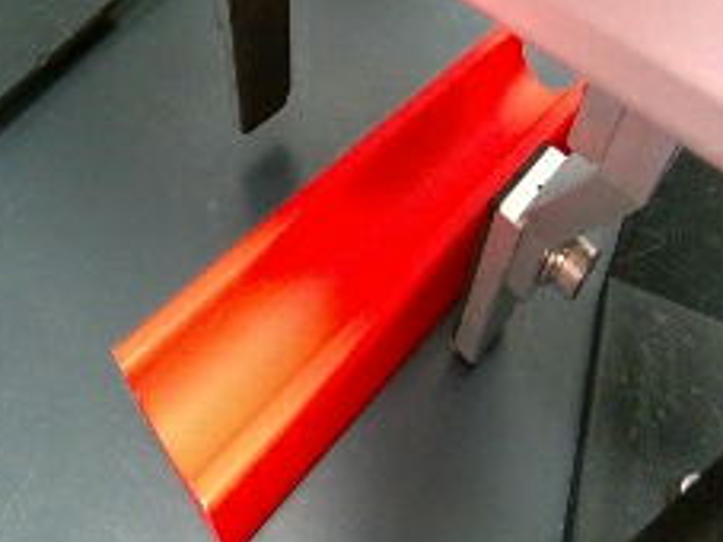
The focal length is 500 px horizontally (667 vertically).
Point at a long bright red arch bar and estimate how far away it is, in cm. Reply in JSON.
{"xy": [256, 368], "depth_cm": 11.8}
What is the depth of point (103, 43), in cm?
21.0
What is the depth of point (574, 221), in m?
0.101
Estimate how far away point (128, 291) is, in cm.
14.7
